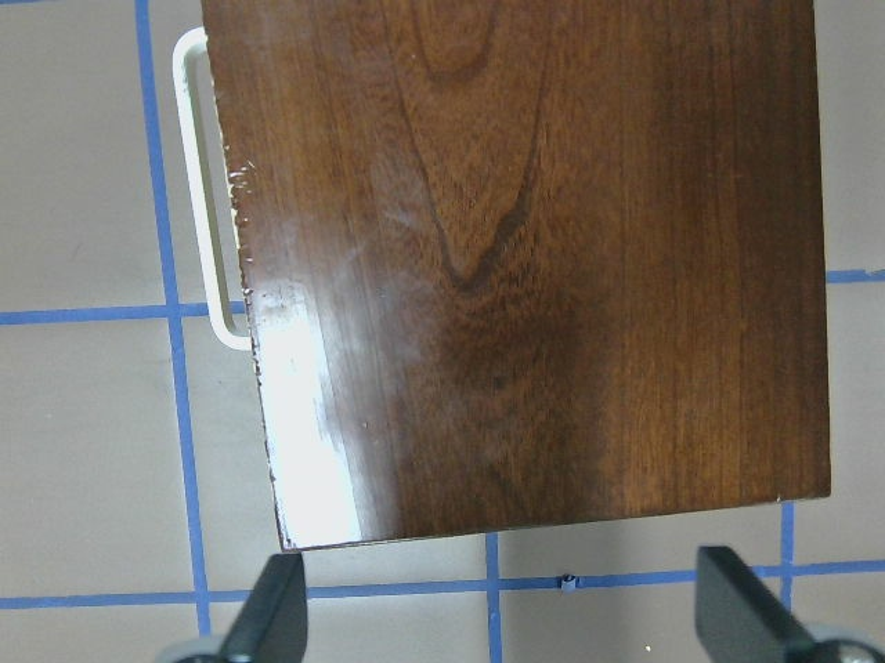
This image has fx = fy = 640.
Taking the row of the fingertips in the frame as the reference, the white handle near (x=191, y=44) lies above it.
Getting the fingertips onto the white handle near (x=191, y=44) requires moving 144 millimeters to the left, 186 millimeters up and 189 millimeters forward.
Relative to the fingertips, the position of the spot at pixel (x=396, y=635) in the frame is lower.
